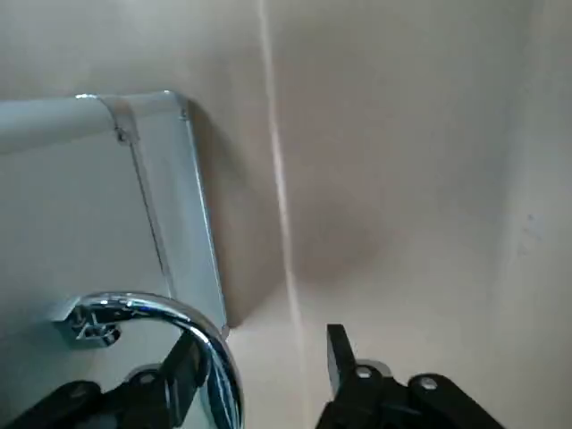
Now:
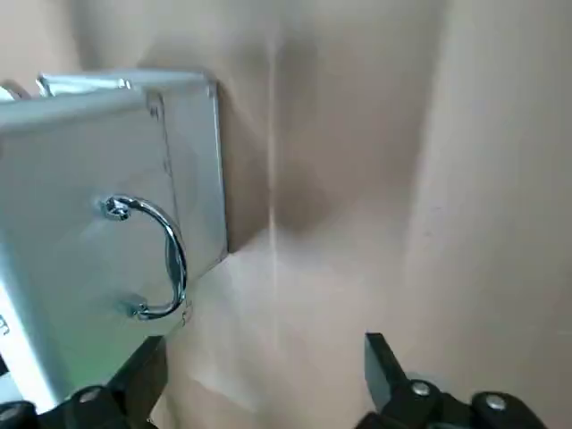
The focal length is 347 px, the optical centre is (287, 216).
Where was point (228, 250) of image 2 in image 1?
[229, 326]
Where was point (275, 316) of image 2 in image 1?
[307, 397]
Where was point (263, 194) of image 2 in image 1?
[272, 237]
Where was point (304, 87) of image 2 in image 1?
[322, 78]
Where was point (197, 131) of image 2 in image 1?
[170, 165]
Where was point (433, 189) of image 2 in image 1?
[531, 185]
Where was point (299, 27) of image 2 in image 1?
out of view
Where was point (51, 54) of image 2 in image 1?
out of view
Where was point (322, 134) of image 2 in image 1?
[355, 139]
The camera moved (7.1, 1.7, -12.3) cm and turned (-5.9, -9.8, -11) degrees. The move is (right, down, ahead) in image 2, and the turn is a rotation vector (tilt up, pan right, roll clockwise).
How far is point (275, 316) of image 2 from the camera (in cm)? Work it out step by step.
In image 1: (307, 397)
Lens distortion: small
With the camera's turn undone = (307, 397) rotated by (5.9, 9.8, 11) degrees = (334, 362)
Shift in x = 334 − 275 = 59 px
Pixels from centre = 334 − 287 = 47 px
Depth = (focal length × move right − pixels from centre × move ahead) / shift = (347 × 7.1 − 47 × (-12.3)) / 59 = (2463.7 − (-578.1)) / 59 = 3041.8 / 59 = 51.6 cm
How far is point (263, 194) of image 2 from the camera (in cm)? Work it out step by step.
In image 1: (272, 237)
Lens distortion: small
With the camera's turn undone = (272, 237) rotated by (5.9, 9.8, 11) degrees = (331, 204)
Shift in x = 331 − 263 = 68 px
Pixels from centre = 331 − 287 = 44 px
Depth = (focal length × move right − pixels from centre × move ahead) / shift = (347 × 7.1 − 44 × (-12.3)) / 68 = (2463.7 − (-541.2)) / 68 = 3004.9 / 68 = 44.2 cm
